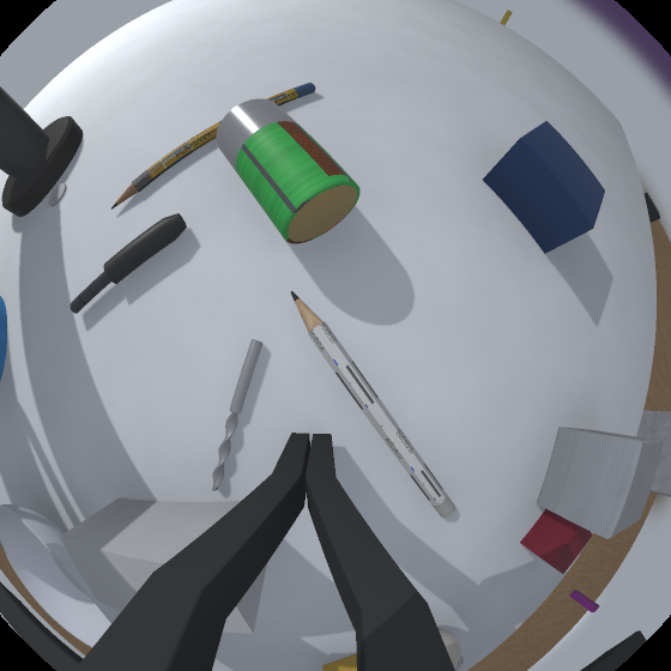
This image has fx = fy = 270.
the block at (147,549) depth (centimetres)	5.1
the cube at (554,537) z distance from camera (centimetres)	8.2
pixel (291,322) depth (from camera) (centimetres)	10.2
